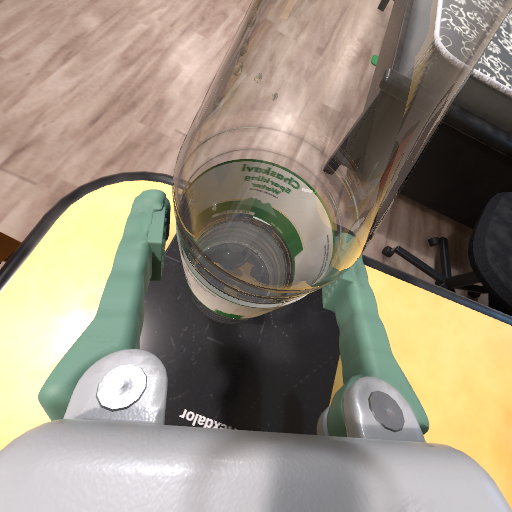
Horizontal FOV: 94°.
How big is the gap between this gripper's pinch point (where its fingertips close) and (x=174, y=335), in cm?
10.1

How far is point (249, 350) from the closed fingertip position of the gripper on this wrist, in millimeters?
99

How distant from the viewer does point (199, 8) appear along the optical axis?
1520 mm

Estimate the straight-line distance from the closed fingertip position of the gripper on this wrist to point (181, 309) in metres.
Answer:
0.091

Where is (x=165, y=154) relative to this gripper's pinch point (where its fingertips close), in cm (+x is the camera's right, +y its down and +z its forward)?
(-42.3, -46.5, 97.8)

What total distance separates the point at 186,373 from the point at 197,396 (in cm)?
1.7

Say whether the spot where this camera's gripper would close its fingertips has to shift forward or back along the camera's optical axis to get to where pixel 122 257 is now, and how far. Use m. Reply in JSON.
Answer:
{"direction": "back", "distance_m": 0.052}

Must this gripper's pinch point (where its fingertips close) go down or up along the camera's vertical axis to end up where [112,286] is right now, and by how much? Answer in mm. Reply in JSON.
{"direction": "down", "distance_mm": 21}

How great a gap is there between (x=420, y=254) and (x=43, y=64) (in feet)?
6.867

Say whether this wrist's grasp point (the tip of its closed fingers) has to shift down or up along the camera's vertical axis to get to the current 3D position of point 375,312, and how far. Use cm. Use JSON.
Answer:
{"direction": "down", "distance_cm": 3.5}

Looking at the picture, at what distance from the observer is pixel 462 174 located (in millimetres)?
1050

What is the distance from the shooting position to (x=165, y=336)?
175 mm

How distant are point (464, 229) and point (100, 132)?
2.003m

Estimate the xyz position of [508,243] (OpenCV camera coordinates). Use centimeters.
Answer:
(78.7, -3.9, 73.8)

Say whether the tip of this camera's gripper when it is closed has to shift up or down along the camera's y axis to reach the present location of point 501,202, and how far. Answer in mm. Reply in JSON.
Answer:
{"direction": "up", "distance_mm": 173}

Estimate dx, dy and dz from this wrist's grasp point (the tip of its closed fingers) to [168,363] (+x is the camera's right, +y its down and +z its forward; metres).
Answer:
(-0.060, 0.089, 0.035)

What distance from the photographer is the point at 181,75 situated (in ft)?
4.257

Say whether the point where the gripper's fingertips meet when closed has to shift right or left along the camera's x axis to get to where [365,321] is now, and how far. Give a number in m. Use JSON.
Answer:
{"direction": "right", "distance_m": 0.044}

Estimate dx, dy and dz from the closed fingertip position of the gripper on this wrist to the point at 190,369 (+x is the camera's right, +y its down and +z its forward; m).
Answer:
(-0.045, 0.094, 0.037)

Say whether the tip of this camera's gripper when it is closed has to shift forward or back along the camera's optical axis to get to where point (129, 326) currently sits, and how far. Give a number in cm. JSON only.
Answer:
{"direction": "back", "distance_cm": 7.1}
